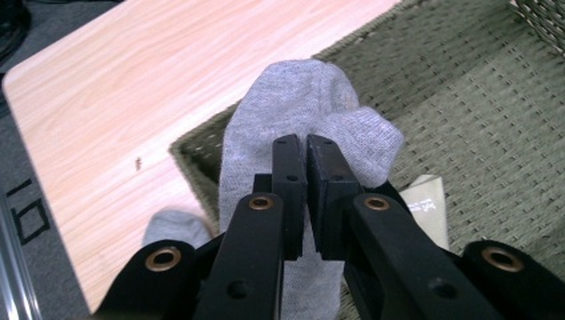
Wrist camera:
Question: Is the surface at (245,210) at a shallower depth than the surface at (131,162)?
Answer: yes

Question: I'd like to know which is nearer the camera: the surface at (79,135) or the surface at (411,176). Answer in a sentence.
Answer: Between the surface at (411,176) and the surface at (79,135), the nearer to the camera turns out to be the surface at (411,176).

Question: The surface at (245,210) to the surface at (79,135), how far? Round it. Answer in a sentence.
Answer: The segment joining the surface at (245,210) and the surface at (79,135) has a length of 14in.

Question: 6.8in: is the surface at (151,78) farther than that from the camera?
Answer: yes

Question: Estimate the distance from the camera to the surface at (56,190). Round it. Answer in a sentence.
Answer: The distance between the lens and the surface at (56,190) is 13in.

